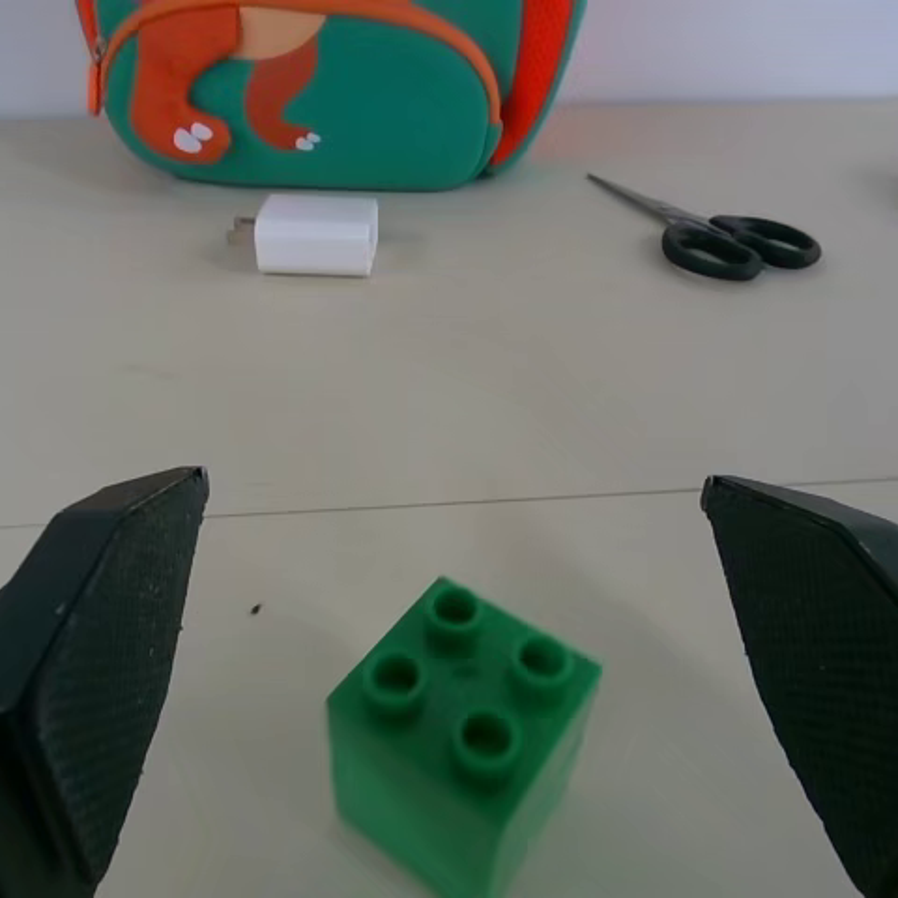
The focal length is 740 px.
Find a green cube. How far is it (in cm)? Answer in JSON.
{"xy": [459, 719], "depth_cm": 11.1}
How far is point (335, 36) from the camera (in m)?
0.349
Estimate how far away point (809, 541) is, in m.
0.078
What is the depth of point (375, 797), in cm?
12.3
